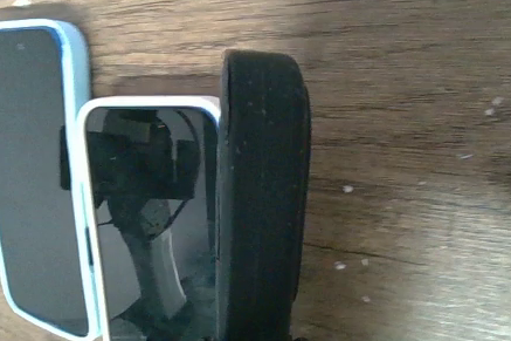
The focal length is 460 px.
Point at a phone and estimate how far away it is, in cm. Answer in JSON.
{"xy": [28, 65], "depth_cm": 19.7}
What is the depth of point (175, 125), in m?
0.164
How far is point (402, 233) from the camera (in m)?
0.142
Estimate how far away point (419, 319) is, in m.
0.146
